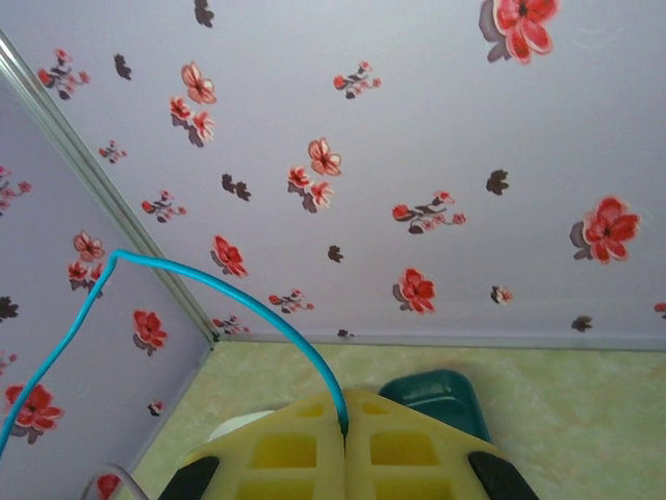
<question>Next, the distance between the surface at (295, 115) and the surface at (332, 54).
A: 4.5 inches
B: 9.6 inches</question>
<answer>A</answer>
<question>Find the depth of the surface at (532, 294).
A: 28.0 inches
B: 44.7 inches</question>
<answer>A</answer>
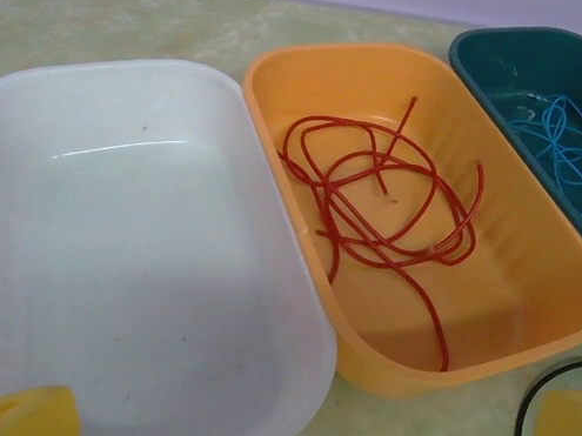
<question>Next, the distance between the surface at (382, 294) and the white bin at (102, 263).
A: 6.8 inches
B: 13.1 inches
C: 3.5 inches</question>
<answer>A</answer>
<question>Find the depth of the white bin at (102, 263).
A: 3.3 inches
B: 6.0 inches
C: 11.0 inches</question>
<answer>C</answer>
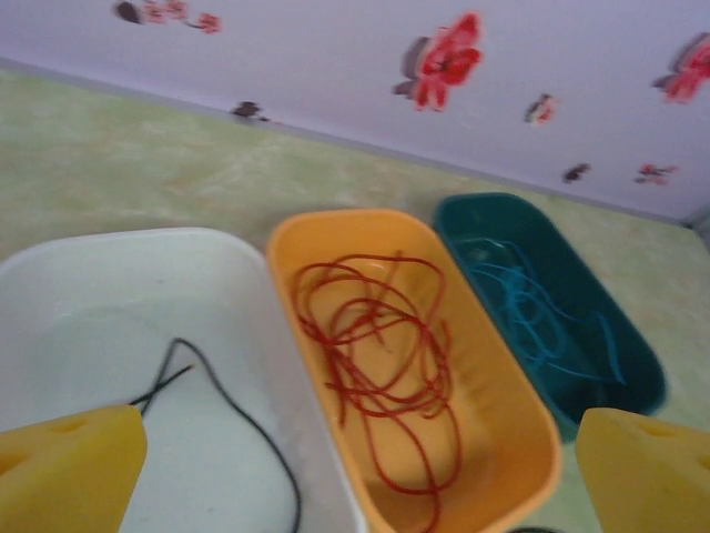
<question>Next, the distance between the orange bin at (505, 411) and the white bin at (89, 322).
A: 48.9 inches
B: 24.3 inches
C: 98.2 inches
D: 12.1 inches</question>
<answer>D</answer>
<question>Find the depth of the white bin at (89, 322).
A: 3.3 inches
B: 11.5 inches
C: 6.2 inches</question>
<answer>B</answer>
